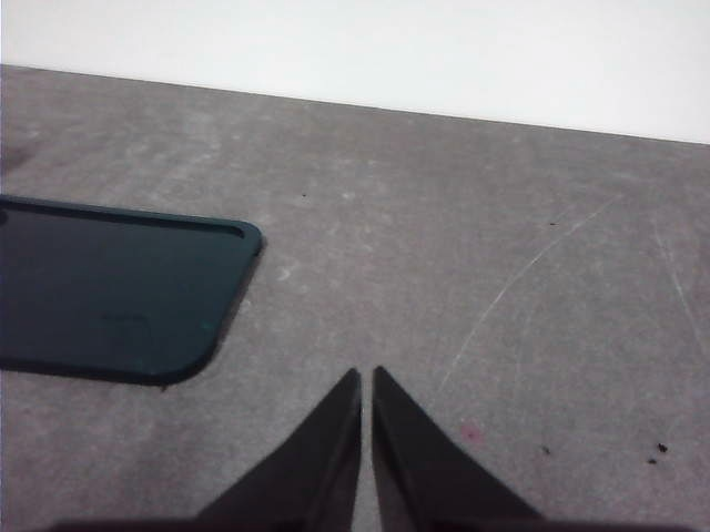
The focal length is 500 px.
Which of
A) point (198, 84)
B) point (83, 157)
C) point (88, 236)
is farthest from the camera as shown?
point (198, 84)

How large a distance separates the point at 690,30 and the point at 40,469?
30.11 inches

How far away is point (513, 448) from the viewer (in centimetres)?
24.8

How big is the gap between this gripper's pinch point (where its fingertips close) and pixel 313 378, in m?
0.155

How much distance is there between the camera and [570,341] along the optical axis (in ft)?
1.047

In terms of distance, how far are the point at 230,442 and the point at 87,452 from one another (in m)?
0.062

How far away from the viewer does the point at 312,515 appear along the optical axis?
6.8 centimetres

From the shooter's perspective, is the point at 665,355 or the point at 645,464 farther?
the point at 665,355

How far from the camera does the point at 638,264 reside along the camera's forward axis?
40.8 centimetres

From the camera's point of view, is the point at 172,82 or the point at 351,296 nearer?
the point at 351,296

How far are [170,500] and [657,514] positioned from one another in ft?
0.700

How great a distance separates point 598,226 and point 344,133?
0.299 m

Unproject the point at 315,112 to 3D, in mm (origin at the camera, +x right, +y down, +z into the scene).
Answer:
(-62, -197, 648)

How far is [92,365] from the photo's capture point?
26.0 cm

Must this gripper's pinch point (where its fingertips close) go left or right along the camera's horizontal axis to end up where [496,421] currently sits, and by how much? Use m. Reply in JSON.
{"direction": "right", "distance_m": 0.068}

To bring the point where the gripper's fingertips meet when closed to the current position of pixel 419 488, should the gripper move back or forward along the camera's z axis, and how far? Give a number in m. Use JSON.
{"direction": "back", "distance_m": 0.051}

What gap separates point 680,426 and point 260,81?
2.028ft

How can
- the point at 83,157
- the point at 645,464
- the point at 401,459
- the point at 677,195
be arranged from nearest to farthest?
1. the point at 401,459
2. the point at 645,464
3. the point at 83,157
4. the point at 677,195

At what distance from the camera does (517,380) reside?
0.286 m

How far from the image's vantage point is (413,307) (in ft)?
1.087

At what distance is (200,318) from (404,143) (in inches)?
14.33

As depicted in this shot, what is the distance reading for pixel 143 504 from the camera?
0.207 meters

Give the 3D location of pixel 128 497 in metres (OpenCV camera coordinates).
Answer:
(-0.098, 0.097, 0.209)

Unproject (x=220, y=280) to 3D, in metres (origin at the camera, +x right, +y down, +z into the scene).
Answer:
(-0.095, 0.011, 0.331)

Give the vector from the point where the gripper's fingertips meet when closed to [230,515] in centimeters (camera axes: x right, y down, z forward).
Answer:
(-1.9, 0.4, -5.6)

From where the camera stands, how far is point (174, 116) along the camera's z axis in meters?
0.587
